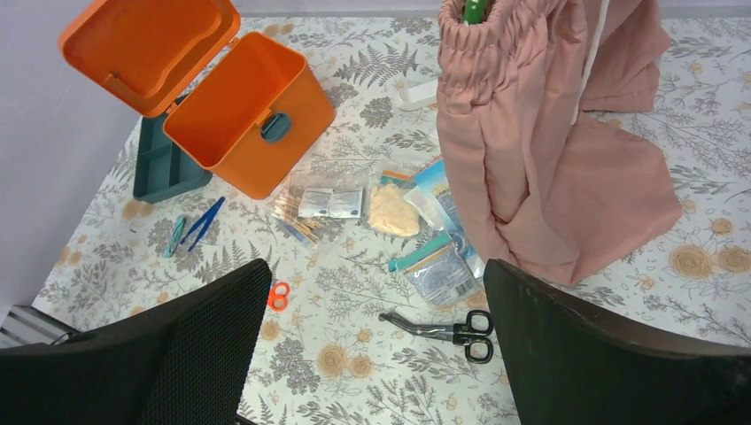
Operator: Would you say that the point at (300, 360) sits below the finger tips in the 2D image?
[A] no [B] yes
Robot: B
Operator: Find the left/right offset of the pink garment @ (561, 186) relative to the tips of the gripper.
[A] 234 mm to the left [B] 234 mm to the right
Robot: B
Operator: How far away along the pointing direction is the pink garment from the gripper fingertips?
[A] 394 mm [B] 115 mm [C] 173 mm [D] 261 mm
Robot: D
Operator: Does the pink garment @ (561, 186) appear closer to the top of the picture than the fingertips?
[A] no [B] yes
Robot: B
